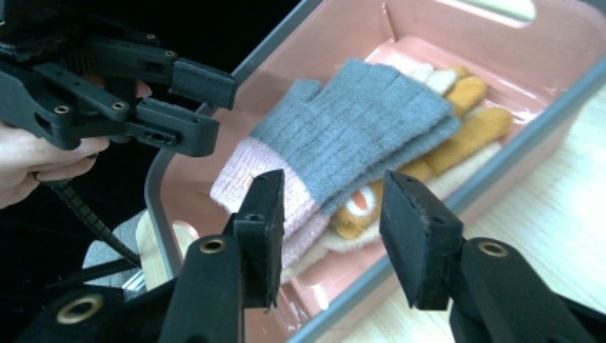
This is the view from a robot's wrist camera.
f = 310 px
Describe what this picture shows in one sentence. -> A pink bin with a grey rim holds grey-and-pink and mustard-yellow knitted gloves on a light wooden surface, with black gripper jaws in front and a hand by another black gripper at the left.
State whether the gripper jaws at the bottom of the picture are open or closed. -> Open.
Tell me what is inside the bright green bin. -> The bin is pink, not green; it holds knitted gloves.
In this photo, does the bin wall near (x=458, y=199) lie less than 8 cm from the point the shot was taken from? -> no
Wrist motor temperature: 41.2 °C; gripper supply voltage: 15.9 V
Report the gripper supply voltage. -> The gripper supply voltage is 15.9 V.
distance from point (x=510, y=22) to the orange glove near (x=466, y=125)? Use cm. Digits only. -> 6.6
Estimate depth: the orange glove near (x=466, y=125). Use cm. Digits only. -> 20.7
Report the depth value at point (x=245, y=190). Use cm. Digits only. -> 20.8
